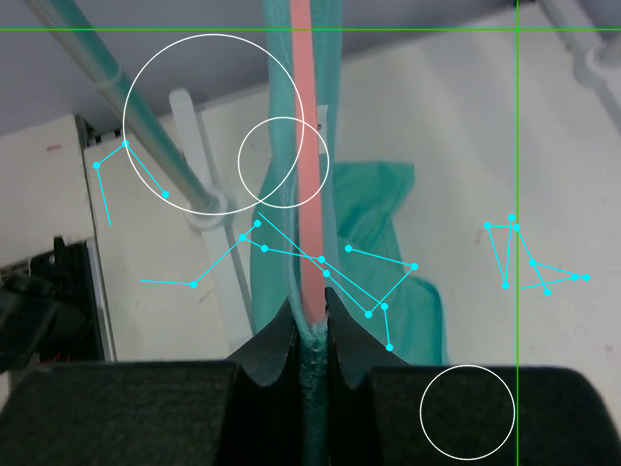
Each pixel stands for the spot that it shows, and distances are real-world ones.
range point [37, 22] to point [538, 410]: 56 centimeters
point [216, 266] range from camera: 46 centimeters
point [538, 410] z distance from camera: 3 centimeters
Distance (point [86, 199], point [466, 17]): 62 centimeters
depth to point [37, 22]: 41 centimeters
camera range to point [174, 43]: 48 centimeters
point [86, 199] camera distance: 51 centimeters
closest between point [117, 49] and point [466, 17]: point [117, 49]
